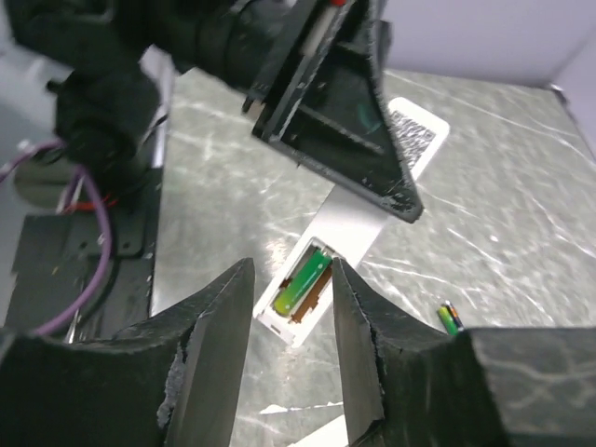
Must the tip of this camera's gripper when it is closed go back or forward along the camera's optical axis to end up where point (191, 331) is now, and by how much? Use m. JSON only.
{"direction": "back", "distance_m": 0.072}

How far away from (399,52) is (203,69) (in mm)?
519

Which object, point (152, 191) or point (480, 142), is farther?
point (480, 142)

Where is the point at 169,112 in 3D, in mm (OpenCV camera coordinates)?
(-180, -144, 483)

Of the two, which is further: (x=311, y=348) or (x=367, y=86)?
(x=311, y=348)

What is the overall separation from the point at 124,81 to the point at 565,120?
0.748 metres

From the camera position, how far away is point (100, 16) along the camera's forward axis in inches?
8.39

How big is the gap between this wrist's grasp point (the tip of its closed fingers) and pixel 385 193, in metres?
0.068

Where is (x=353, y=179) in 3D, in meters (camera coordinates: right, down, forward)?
(0.025, -0.022, 0.191)

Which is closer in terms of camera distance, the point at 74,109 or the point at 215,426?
the point at 215,426

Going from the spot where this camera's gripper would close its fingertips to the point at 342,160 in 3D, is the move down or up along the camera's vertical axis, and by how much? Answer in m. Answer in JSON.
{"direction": "up", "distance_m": 0.050}

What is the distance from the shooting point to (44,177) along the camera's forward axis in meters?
0.396

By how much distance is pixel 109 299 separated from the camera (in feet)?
1.161

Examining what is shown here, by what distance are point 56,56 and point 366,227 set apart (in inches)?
8.81

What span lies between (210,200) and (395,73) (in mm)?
407

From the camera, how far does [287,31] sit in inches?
7.20

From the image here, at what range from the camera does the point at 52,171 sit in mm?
401

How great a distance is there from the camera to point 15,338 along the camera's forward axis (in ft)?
0.113

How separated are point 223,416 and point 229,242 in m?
0.325

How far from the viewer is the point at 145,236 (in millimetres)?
390

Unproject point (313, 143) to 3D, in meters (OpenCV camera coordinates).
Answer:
(0.004, -0.041, 0.195)

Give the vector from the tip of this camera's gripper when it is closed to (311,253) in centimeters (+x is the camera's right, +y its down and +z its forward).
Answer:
(0.9, 0.0, 5.9)

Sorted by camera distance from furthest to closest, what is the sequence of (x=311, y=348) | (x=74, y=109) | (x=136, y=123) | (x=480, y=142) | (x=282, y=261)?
1. (x=480, y=142)
2. (x=282, y=261)
3. (x=311, y=348)
4. (x=136, y=123)
5. (x=74, y=109)

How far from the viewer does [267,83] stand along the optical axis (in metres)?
0.185

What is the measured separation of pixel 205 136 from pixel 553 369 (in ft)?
1.592

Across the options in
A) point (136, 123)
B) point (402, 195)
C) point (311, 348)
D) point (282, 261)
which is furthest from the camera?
point (282, 261)

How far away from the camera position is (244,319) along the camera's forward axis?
124mm
